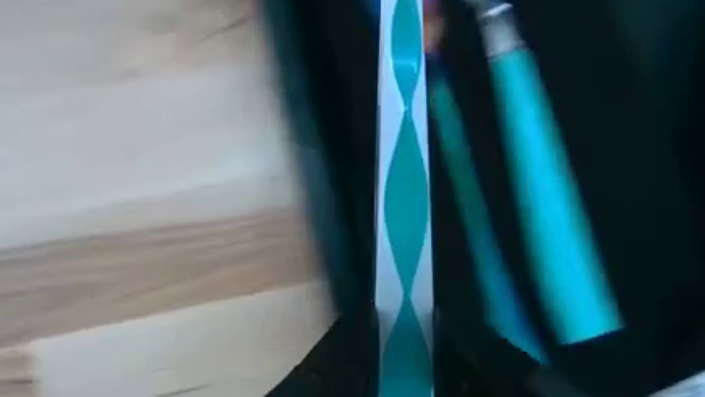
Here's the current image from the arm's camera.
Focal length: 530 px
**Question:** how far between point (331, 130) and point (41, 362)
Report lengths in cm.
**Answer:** The real-world distance between point (331, 130) and point (41, 362) is approximately 13.3 cm.

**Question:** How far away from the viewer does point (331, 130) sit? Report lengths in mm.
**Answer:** Seen from the camera, point (331, 130) lies at a depth of 203 mm.

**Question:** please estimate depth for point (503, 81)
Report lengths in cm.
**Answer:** In camera coordinates, point (503, 81) has a depth of 21.2 cm.

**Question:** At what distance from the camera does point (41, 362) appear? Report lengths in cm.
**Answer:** Point (41, 362) sits 18.3 cm from the camera.

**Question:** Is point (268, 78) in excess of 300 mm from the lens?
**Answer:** No

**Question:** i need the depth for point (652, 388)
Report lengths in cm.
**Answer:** In this image, the depth of point (652, 388) is roughly 19.8 cm.

